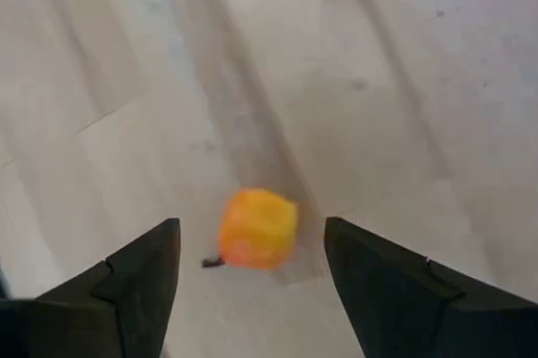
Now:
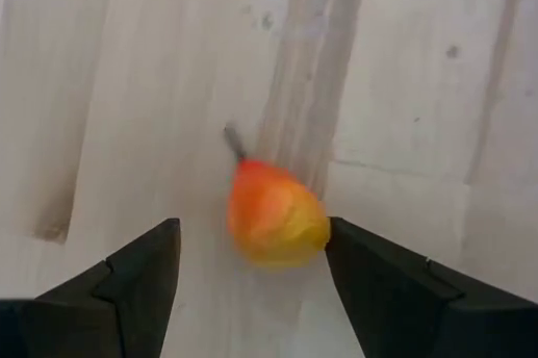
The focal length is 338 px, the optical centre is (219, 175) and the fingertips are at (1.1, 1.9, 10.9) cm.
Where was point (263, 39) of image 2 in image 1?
[215, 159]
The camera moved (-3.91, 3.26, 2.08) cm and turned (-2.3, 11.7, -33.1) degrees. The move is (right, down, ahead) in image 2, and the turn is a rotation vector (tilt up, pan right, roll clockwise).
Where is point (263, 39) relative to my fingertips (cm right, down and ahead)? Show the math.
Same point in image 1: (215, 159)
Lens distortion: small
With the camera's turn undone = (215, 159) rotated by (2.3, -11.7, 33.1) degrees = (162, 126)
Shift in x = 162 − 263 = -101 px
Pixels from centre = 162 − 219 = -57 px
Depth = (focal length × move right − pixels from centre × move ahead) / shift = (338 × (-3.91) − (-57) × 2.08) / (-101) = (-1321.58 − (-118.56)) / (-101) = -1203.02 / (-101) = 11.9 cm
Right of the camera = (x − centre x) × depth / focal length = (263 − 219) × 11.9 / 338 = 1.5 cm
Down from the camera = (y − centre y) × depth / focal length = (39 − 175) × 11.9 / 338 = -4.8 cm
From the fingertips = (right, down, depth) − fingertips = (1.5, -4.8, 11.9) − (1.1, 1.9, 10.9) = (0.4, -6.7, 1.0) cm
Would closing now pinch that exact spot? no
